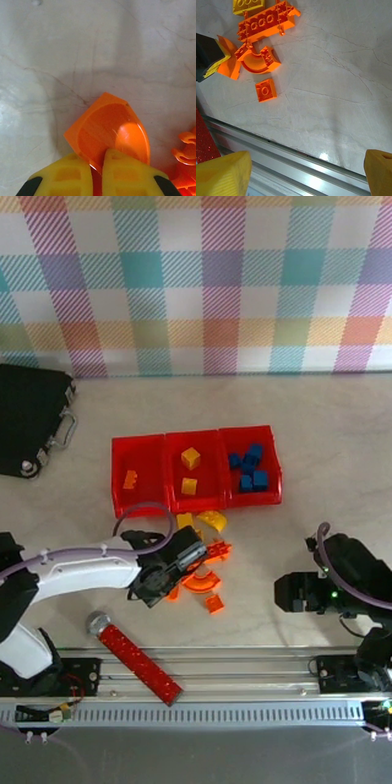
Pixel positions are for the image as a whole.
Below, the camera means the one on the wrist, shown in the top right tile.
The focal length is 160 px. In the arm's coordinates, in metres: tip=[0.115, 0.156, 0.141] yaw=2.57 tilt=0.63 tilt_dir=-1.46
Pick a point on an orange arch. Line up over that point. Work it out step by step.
Orange arch: at (257, 61)
Where the gripper would land: (349, 125)
Error right in the image ≈ -0.144 m
Error up in the image ≈ 0.101 m
Image right, in the arm's axes = (cos(yaw), sin(yaw)) = (cos(2.57), sin(2.57)) = (-0.841, 0.541)
Image up, in the arm's axes = (-sin(yaw), cos(yaw)) = (-0.541, -0.841)
Move = error right × image right + error up × image up = -0.144 × (-0.841, 0.541) + 0.101 × (-0.541, -0.841) = (0.066, -0.163) m
Target = tip + move = (0.115, 0.156) + (0.066, -0.163) = (0.181, -0.007) m
Distance to move = √(0.066² + (-0.163)²) = 0.176 m
Lined up before the move (within 0.02 m)? 0.176 ≥ 0.02, so no
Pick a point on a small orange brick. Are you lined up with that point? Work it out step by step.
Small orange brick: at (266, 90)
Where the gripper would land: (349, 125)
Error right in the image ≈ -0.129 m
Error up in the image ≈ 0.053 m
Image right, in the arm's axes = (cos(yaw), sin(yaw)) = (cos(2.57), sin(2.57)) = (-0.841, 0.541)
Image up, in the arm's axes = (-sin(yaw), cos(yaw)) = (-0.541, -0.841)
Move = error right × image right + error up × image up = -0.129 × (-0.841, 0.541) + 0.053 × (-0.541, -0.841) = (0.080, -0.114) m
Target = tip + move = (0.115, 0.156) + (0.080, -0.114) = (0.195, 0.042) m
Distance to move = √(0.080² + (-0.114)²) = 0.139 m
Lined up (within 0.02 m)? 0.139 ≥ 0.02, so no
